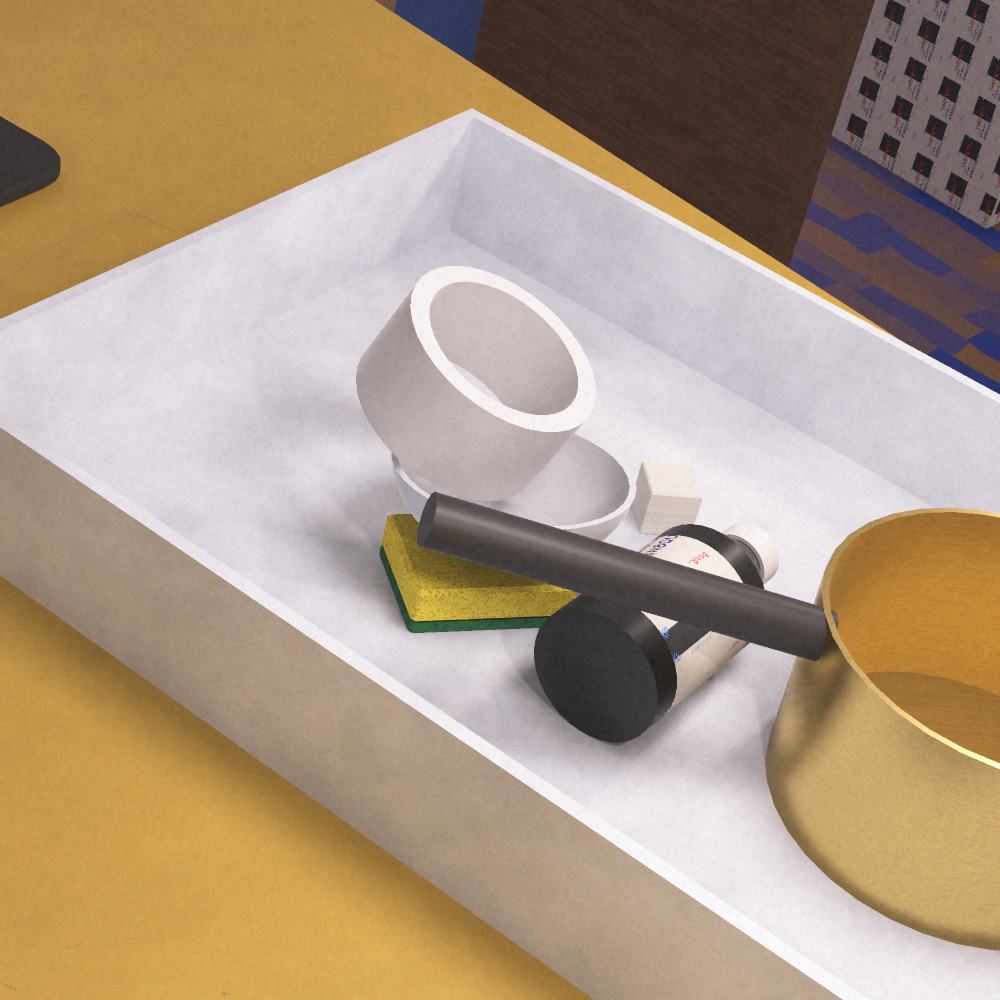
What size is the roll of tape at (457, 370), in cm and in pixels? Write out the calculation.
True size ≈ 9.2 cm
Edges: (391, 318), (558, 451)
Size in the image = √((558 − 391)² + (451 − 318)²) = 213 px
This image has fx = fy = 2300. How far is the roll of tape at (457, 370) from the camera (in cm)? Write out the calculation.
Depth = focal length × true size ÷ size in the image = 2300 × 9.2 ÷ 213 = 99.3 cm
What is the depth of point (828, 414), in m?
1.183
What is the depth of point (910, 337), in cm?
318.8
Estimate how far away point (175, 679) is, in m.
0.943
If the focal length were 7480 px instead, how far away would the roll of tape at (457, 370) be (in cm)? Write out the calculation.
Depth = focal length × true size ÷ size in the image = 7480 × 9.2 ÷ 213 = 323.1 cm
